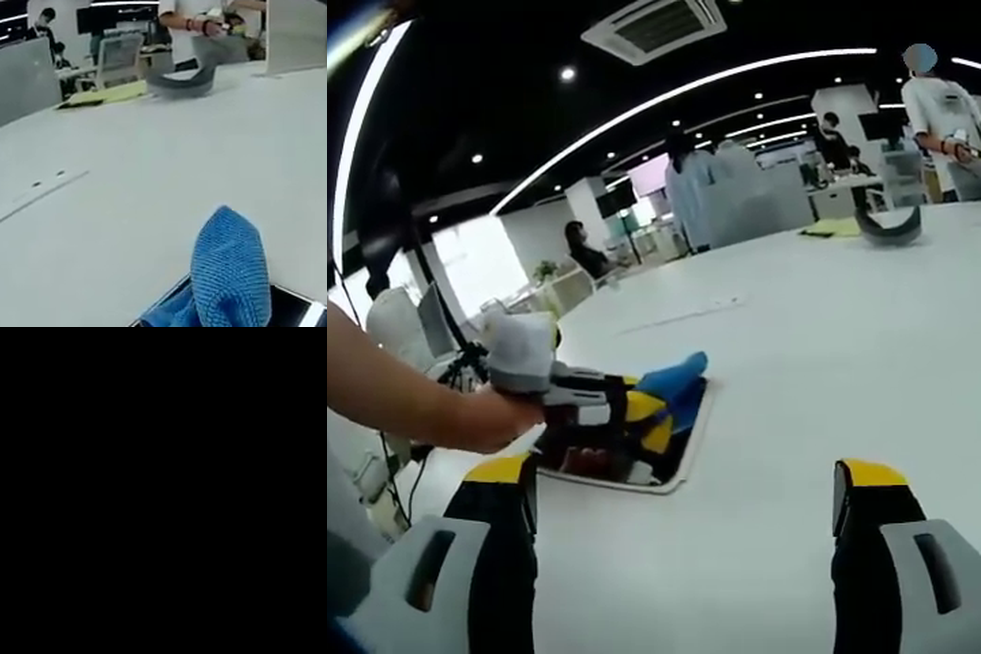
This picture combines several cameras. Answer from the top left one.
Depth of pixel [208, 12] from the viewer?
About 1.374 m from the camera.
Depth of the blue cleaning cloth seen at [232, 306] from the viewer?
About 0.092 m from the camera.
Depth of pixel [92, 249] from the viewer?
About 0.203 m from the camera.
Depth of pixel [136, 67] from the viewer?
About 2.804 m from the camera.
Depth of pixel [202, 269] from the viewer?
About 0.116 m from the camera.
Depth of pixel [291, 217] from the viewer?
About 0.202 m from the camera.
